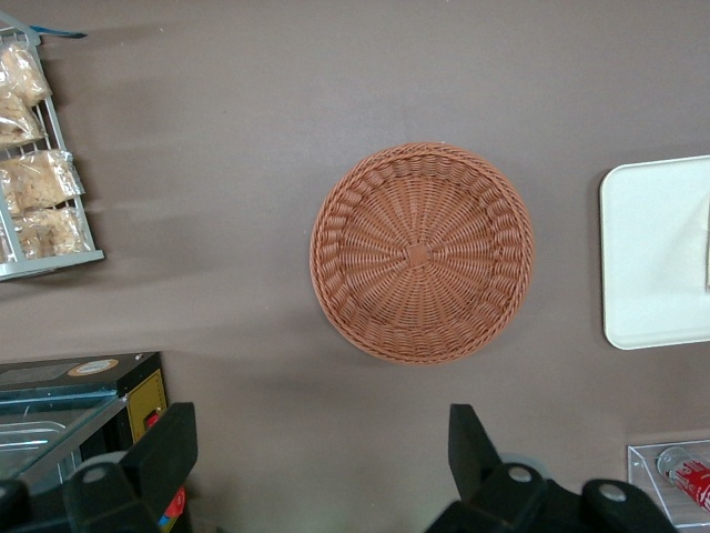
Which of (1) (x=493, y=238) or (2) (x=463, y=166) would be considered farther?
(1) (x=493, y=238)

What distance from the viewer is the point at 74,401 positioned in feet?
1.72

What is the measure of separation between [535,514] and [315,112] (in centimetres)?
57.6

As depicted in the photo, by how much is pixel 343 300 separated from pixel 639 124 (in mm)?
473

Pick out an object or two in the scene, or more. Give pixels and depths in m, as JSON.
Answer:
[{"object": "basket", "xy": [423, 252], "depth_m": 0.605}]

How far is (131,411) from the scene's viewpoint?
549mm

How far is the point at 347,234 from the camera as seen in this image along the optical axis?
0.60 m

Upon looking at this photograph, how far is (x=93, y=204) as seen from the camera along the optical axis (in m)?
0.61

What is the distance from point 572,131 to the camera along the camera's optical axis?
0.59 meters

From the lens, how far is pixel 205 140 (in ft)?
1.97

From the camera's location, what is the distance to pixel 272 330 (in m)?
0.64

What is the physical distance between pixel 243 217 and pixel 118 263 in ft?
0.66

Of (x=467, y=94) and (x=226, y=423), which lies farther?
(x=226, y=423)

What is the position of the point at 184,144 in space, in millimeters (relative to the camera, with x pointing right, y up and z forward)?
(-243, 179, 601)

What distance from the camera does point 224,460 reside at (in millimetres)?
671

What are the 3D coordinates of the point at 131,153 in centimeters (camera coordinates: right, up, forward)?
(-32.0, 16.7, 60.4)

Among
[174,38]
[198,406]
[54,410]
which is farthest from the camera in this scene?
[198,406]

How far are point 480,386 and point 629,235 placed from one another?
0.30m
